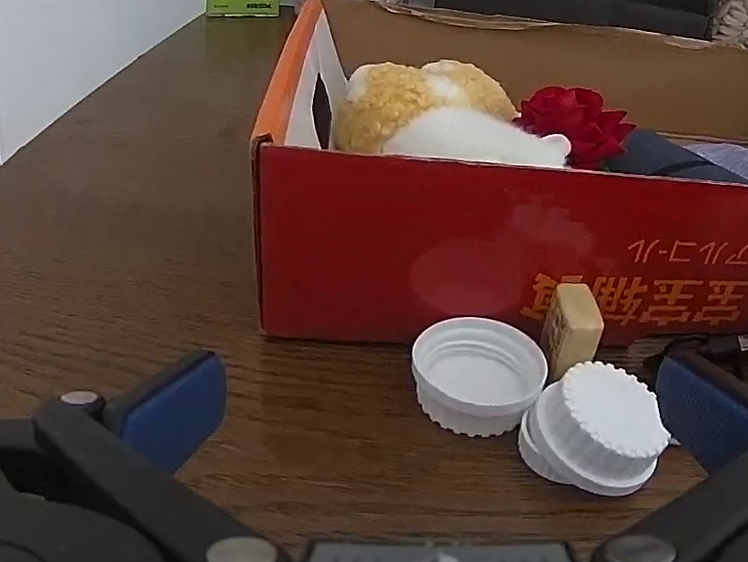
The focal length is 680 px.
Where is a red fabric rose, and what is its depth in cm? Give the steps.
Location: (597, 132)
Edges: (537, 92), (617, 153)
Apparent size = √((617 − 537)² + (153 − 92)²) = 101 px
Physical size ≈ 4.7 cm
Distance from the camera = focal length × physical size ÷ apparent size = 680 × 4.7 ÷ 101 = 31.6 cm
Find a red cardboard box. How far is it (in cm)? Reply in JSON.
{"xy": [369, 247], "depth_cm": 20.5}
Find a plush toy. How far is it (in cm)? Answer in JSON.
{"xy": [446, 107], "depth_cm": 28.8}
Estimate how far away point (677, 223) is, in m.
0.21
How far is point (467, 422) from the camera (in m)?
0.19
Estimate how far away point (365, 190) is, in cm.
19.5
